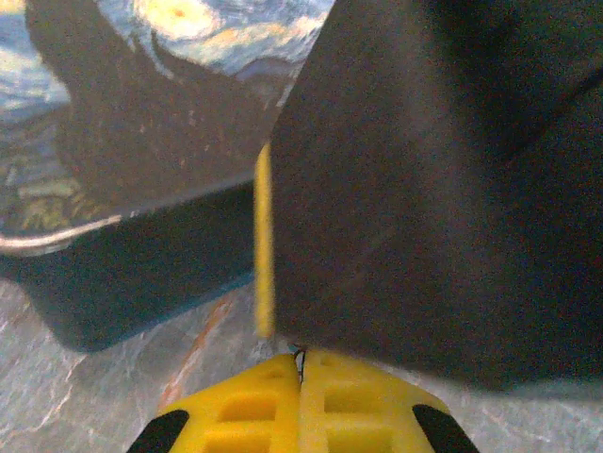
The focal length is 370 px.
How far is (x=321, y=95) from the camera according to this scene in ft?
0.179

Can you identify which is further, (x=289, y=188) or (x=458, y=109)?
(x=289, y=188)

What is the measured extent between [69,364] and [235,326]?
54 millimetres

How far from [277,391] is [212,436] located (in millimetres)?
16

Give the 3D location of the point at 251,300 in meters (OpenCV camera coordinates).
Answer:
(-0.018, 0.029, 0.145)

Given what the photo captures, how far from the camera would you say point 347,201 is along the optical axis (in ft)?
0.155

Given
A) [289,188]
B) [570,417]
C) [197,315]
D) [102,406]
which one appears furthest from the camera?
[570,417]

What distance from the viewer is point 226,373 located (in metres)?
0.128

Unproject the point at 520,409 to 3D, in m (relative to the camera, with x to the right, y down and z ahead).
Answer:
(0.095, 0.077, 0.155)

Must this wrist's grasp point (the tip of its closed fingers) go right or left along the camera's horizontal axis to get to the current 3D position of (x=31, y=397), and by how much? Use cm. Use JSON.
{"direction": "left", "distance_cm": 7.9}

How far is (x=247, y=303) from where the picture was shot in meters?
0.144

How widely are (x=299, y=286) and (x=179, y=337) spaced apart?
91mm

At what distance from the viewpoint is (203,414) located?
63 millimetres

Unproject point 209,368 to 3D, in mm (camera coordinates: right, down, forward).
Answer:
(-30, 48, 127)

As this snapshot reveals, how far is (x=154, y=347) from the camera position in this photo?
0.125 metres

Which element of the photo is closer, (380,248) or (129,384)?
(380,248)

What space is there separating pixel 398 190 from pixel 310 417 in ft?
0.138

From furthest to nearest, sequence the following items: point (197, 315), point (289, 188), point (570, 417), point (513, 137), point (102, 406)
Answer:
point (570, 417) > point (197, 315) > point (102, 406) > point (289, 188) > point (513, 137)

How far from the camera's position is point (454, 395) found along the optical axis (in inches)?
5.90

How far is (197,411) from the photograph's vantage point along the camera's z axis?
64 millimetres

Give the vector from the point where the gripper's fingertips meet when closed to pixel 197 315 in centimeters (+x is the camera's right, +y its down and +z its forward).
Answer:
(-3.8, -0.2, 4.2)

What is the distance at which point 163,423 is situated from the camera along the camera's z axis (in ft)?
0.200

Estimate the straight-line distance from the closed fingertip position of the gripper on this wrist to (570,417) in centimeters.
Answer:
14.4

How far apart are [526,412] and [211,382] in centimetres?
13.2

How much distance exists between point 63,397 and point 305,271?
0.101 m

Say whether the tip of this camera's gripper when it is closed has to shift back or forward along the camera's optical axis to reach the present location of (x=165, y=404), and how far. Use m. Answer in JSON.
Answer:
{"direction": "forward", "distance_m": 0.024}

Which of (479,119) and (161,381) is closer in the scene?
(479,119)
